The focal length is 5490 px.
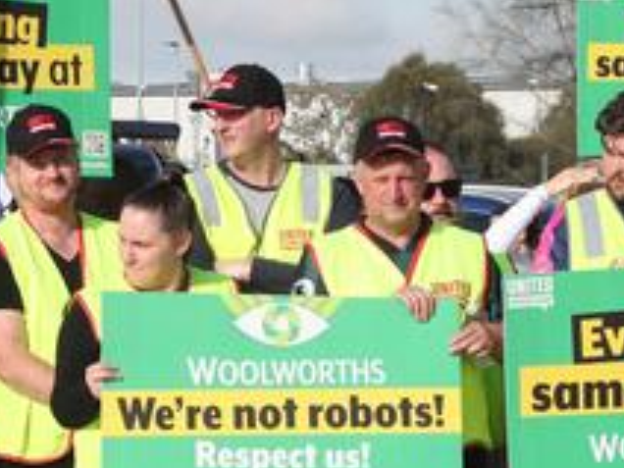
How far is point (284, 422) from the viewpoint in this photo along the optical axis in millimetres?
16299

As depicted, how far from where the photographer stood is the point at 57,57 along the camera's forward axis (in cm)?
2072

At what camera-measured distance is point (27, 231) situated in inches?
696

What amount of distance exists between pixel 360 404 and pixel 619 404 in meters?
0.78

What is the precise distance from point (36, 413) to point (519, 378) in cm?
189

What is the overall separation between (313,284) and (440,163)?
154 inches

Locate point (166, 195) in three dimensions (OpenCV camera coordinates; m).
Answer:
(-0.45, -0.12, 16.79)

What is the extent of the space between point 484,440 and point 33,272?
1.65 m

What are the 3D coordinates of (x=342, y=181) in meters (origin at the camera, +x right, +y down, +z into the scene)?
(0.11, -0.19, 19.25)

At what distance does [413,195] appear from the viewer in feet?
55.0

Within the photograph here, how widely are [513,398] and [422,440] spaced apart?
0.30 meters

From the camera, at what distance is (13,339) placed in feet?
56.8

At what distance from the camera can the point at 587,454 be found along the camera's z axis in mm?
16315

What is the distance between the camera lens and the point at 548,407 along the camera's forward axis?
16.3 meters

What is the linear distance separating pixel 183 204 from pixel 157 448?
3.25 ft

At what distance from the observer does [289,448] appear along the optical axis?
53.4ft

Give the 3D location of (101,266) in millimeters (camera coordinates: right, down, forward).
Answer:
(-672, 103, 17518)

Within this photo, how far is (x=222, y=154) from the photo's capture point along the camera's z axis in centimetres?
1918
